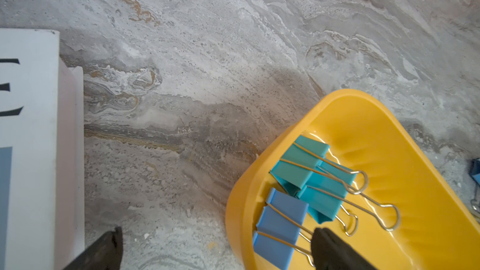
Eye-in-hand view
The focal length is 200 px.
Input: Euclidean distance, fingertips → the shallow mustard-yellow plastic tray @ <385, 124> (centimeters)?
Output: I'd put it at 14.7 centimeters.
